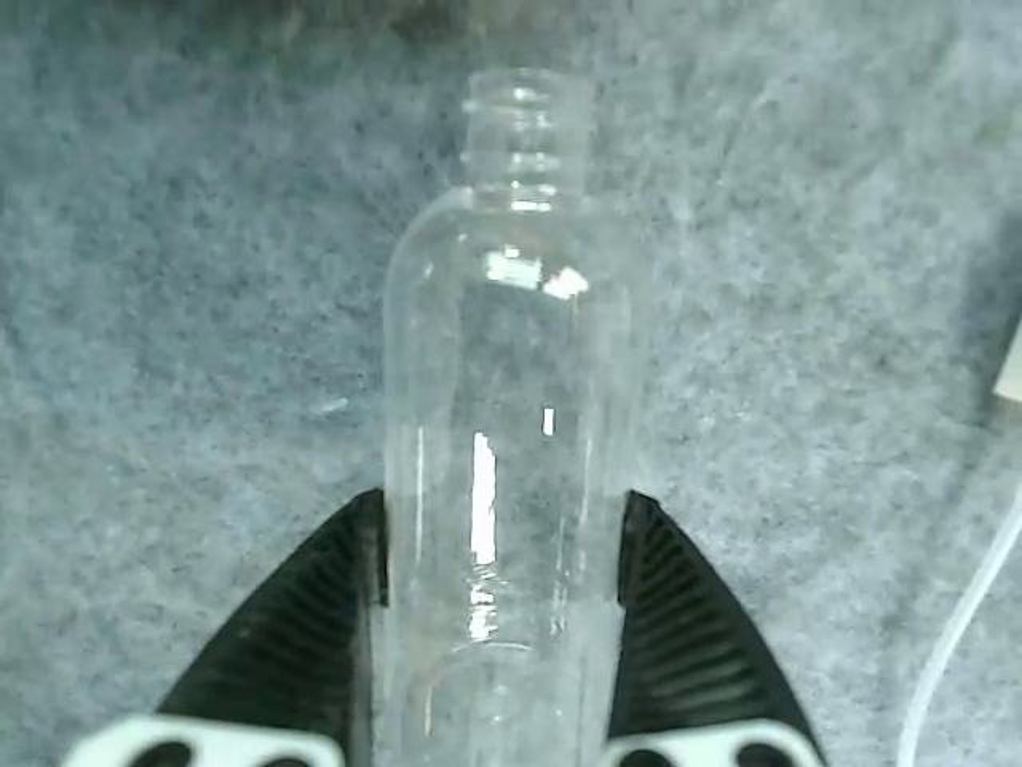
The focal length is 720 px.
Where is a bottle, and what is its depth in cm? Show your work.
Pixel: (508, 376)
Edge pixels: (386, 415), (629, 423)
Size in pixels = √((629 − 386)² + (423 − 415)²) = 243 px
Physical size ≈ 4.4 cm
Depth = focal length × physical size ÷ size in pixels = 720 × 4.4 ÷ 243 = 13.0 cm
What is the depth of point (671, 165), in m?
0.122
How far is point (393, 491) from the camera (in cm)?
13.3
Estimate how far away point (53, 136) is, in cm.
12.4
